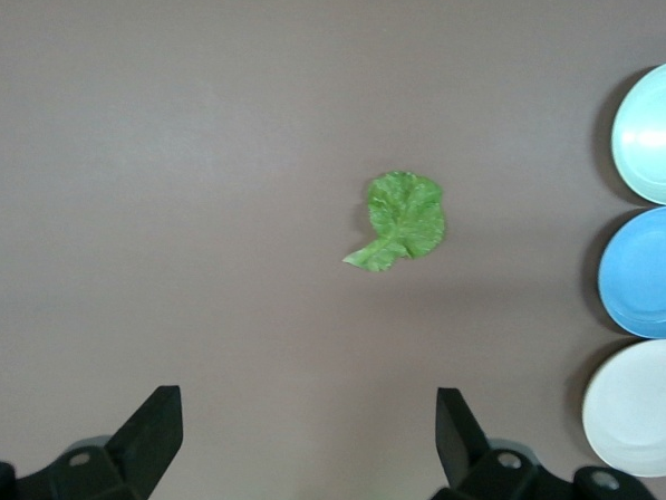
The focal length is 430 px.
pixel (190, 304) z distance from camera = 0.654 m
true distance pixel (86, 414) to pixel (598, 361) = 0.811 m
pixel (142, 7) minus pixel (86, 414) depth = -0.091 m
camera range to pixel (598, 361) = 0.669 m
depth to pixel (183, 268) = 0.645 m
